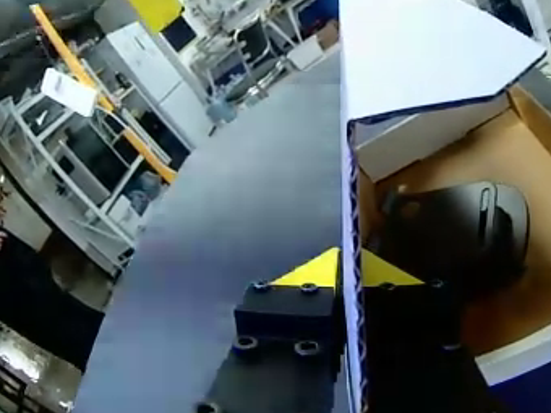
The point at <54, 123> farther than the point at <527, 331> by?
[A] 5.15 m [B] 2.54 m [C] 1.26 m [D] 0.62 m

B

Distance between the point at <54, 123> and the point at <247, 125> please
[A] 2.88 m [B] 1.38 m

A

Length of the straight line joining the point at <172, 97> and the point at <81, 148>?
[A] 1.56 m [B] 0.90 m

A

